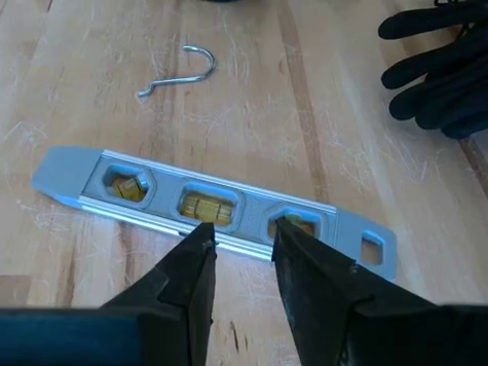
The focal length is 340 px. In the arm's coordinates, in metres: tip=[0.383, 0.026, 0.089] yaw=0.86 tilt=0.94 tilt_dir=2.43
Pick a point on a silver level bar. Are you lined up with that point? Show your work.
Silver level bar: pixel (161, 196)
Where the gripper would land, going straight down: (230, 307)
Error right in the picture ≈ -0.042 m
Error up in the picture ≈ 0.061 m
Picture right, in the arm's axes = (cos(yaw), sin(yaw)) = (cos(0.86), sin(0.86)) = (0.652, 0.758)
Picture up, in the arm's axes = (-sin(yaw), cos(yaw)) = (-0.758, 0.652)
Move = error right · picture right + error up · picture up = -0.042 · (0.652, 0.758) + 0.061 · (-0.758, 0.652) = (-0.074, 0.008) m
New position = tip + move = (0.383, 0.026) + (-0.074, 0.008) = (0.309, 0.034) m
Length of the move = √((-0.074)² + 0.008²) = 0.074 m
Lined up (within 0.02 m)? 0.074 ≥ 0.02, so no
